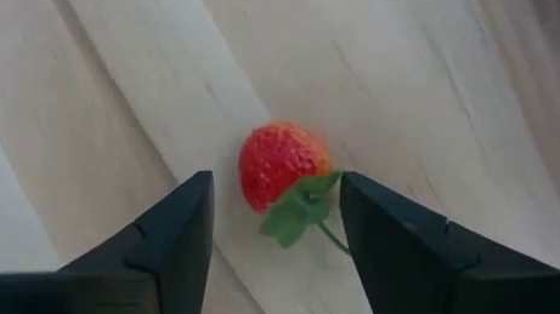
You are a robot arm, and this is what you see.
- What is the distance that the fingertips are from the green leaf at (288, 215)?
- 1.0 centimetres
